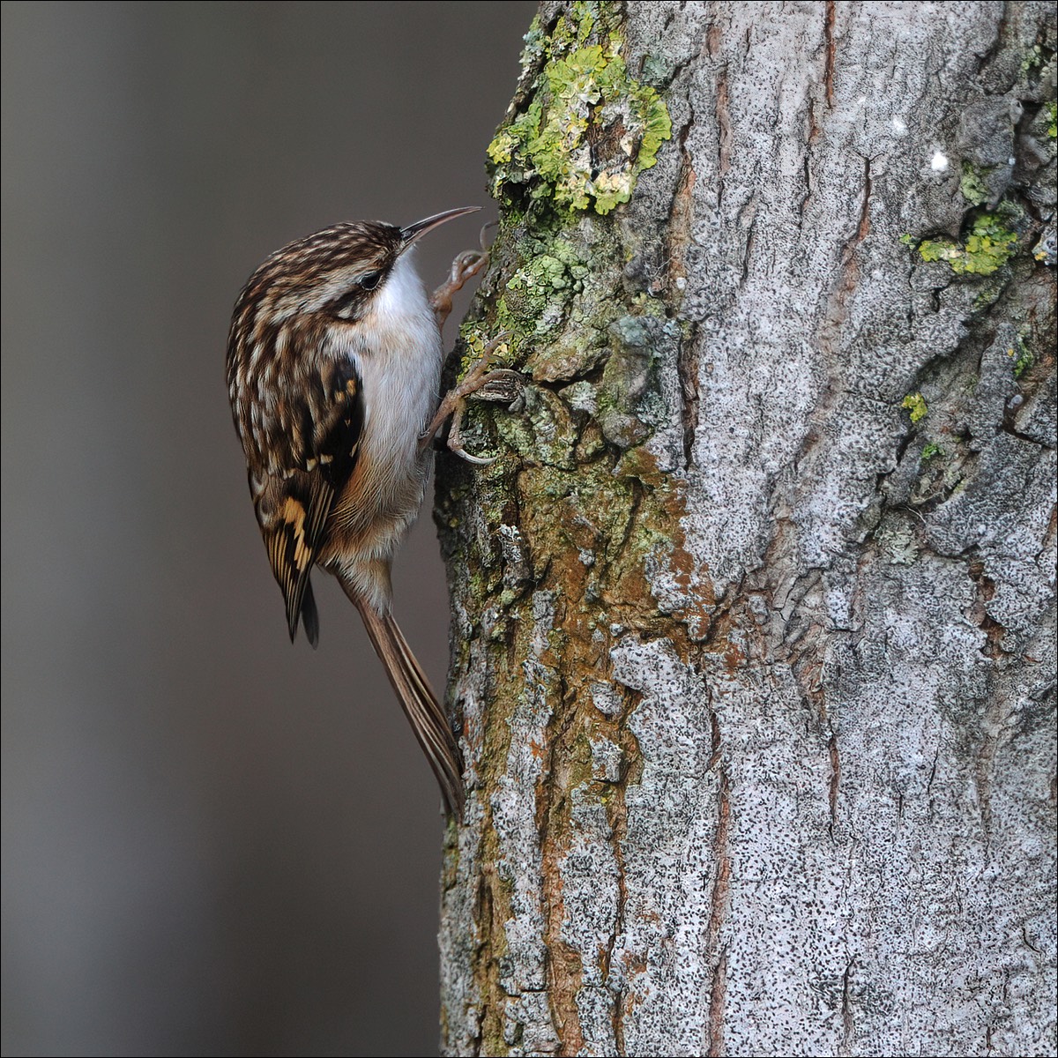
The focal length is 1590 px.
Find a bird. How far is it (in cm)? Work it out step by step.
Pixel: (353, 427)
Edge pixels: (332, 227), (455, 815)
Span in pixels = √((455 - 332)² + (815 - 227)²) = 601 px
Actual span ≈ 10.8 cm
Distance from the camera = focal length × actual span / span in pixels = 1590 × 10.8 / 601 = 28.6 cm
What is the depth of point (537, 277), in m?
0.221
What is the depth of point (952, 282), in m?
0.200
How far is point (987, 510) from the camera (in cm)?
20.3
